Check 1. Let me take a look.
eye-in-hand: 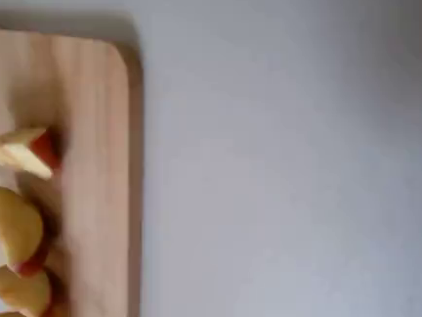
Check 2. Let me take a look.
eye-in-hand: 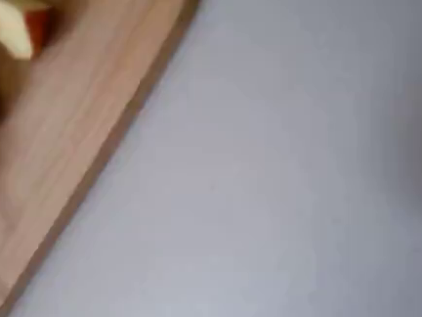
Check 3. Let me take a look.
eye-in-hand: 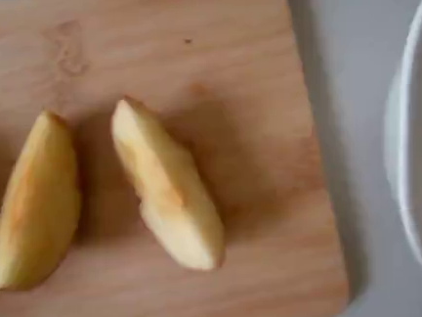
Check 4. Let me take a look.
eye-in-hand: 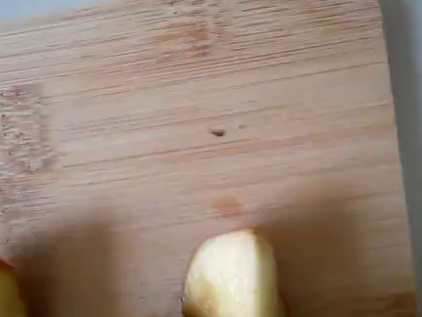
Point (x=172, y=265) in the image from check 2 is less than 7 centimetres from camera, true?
nope
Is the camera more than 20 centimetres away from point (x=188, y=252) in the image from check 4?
nope
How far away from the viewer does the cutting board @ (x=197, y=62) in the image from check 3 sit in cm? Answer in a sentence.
It's roughly 18.2 centimetres from the lens.
